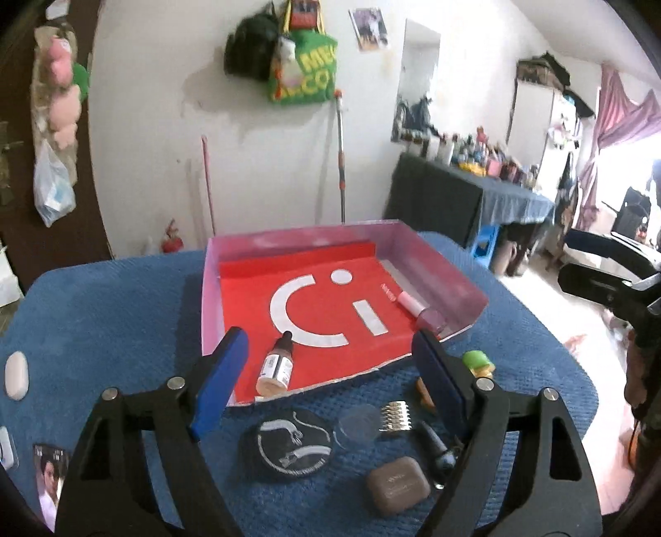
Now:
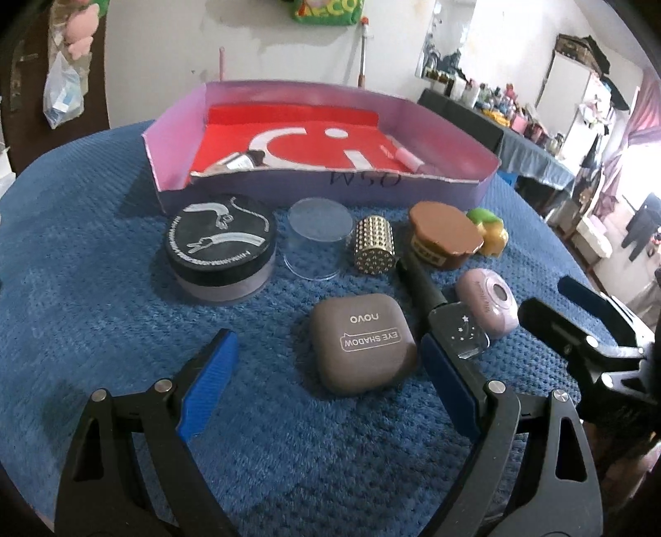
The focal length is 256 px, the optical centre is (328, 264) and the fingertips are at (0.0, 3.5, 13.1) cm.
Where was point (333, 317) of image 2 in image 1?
[378, 480]
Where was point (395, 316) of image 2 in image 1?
[415, 472]
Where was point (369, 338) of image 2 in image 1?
[402, 488]
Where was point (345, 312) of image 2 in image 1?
[384, 476]
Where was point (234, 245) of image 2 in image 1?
[312, 456]
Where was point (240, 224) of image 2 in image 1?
[308, 437]
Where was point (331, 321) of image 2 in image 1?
[378, 483]
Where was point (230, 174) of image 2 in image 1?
[288, 396]
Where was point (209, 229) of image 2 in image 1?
[289, 446]
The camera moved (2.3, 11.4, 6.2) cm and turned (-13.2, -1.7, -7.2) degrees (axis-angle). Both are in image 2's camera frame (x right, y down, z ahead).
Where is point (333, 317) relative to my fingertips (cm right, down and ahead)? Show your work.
Match in image 1: (378, 480)
Lens distortion: too large to triangulate
Depth: about 11.6 cm
Right of the camera = (x - centre x) * depth / focal length = (333 - 328) * 11.6 / 256 = 0.2 cm
Down from the camera = (y - centre y) * depth / focal length = (317 - 264) * 11.6 / 256 = 2.4 cm
Offset = (right, down, depth) - fingertips = (0.2, 2.4, 11.6) - (0.0, 3.5, 13.1) = (0.2, -1.1, -1.5) cm
Between the fingers? maybe
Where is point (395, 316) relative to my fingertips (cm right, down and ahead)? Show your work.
Match in image 1: (415, 472)
Lens distortion: too large to triangulate
Depth: about 12.1 cm
Right of the camera: about 3.3 cm
Down from the camera: about 2.6 cm
Offset = (right, down, depth) - fingertips = (3.3, 2.6, 12.1) - (0.0, 3.5, 13.1) = (3.3, -0.9, -1.0) cm
Between the fingers? maybe
